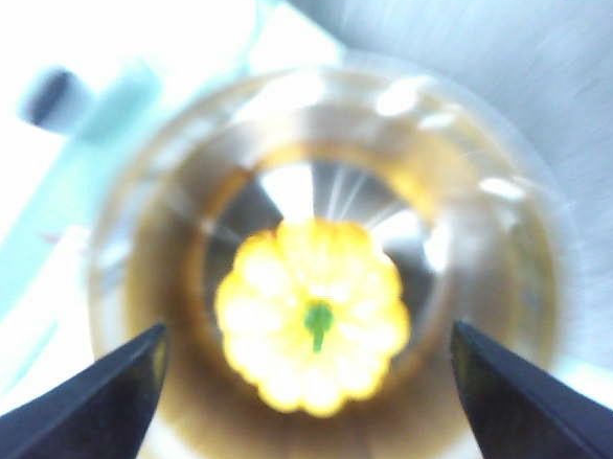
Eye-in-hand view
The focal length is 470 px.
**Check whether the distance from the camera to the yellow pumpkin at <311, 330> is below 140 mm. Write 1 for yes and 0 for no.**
0

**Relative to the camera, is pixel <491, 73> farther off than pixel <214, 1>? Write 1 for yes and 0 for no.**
1

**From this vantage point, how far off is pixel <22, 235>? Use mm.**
191

